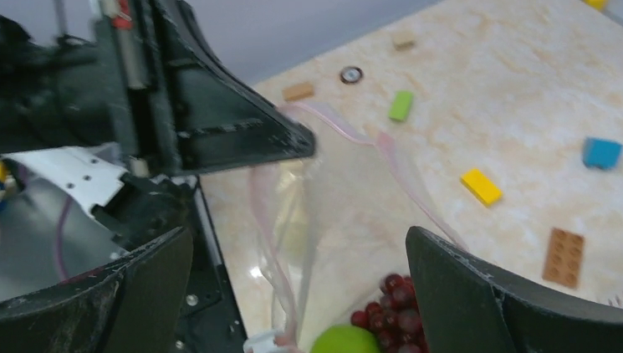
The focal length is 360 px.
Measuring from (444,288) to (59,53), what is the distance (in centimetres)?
22.1

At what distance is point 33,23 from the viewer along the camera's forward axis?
504 mm

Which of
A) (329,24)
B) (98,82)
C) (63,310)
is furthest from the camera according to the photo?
(329,24)

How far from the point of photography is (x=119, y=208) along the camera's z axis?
38.6 cm

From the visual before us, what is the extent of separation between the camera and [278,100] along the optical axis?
24.51 inches

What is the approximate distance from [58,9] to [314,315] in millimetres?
536

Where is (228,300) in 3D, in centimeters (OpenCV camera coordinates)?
(-10.6, 15.9, 45.7)

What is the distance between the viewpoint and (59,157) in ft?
1.295

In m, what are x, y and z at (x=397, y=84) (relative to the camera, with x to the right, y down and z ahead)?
(0.140, -0.149, 0.593)

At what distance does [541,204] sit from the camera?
448 millimetres

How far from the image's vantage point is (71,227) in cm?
56.2

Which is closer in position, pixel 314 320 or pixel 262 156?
pixel 262 156

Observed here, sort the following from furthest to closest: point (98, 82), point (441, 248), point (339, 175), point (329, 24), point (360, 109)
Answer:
point (329, 24) > point (360, 109) > point (339, 175) > point (98, 82) > point (441, 248)

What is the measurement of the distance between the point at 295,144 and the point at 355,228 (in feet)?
0.933

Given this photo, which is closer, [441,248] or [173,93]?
[441,248]

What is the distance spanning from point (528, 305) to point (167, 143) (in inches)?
7.19

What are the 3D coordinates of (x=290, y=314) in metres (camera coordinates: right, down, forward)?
(-0.025, 0.165, 0.428)

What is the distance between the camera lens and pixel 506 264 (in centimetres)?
42.0

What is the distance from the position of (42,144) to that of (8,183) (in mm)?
540

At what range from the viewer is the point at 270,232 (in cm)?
49.6

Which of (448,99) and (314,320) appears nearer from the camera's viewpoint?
(314,320)

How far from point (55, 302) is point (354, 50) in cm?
64.5

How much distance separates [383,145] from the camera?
537 millimetres
